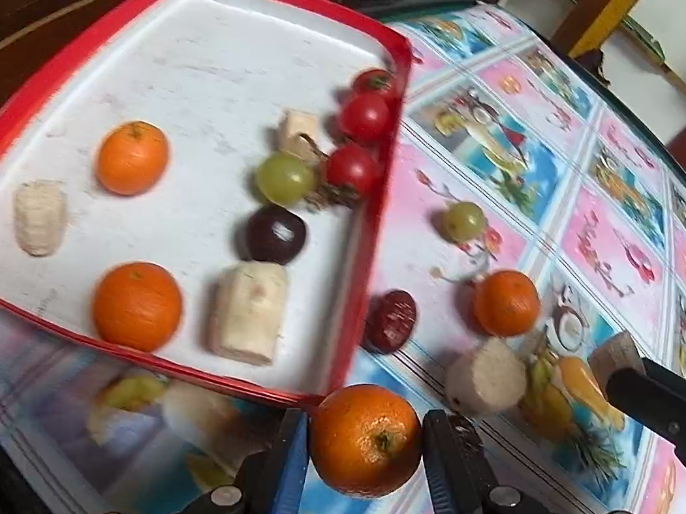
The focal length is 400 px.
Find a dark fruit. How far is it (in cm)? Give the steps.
Location: (273, 235)
Endpoints: (245, 229), (306, 238)
Apparent span = √((306 - 245)² + (238 - 229)²) = 62 px
Real span ≈ 2.6 cm
Depth = focal length × real span / apparent span = 400 × 2.6 / 62 = 16.8 cm
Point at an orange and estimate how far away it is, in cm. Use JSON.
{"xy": [364, 447], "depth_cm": 10.3}
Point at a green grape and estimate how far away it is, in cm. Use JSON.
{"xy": [284, 179], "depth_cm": 17.3}
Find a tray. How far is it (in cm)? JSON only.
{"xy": [205, 55], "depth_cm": 20.8}
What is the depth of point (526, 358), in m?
0.210
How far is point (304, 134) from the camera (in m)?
0.180
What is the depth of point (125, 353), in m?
0.112
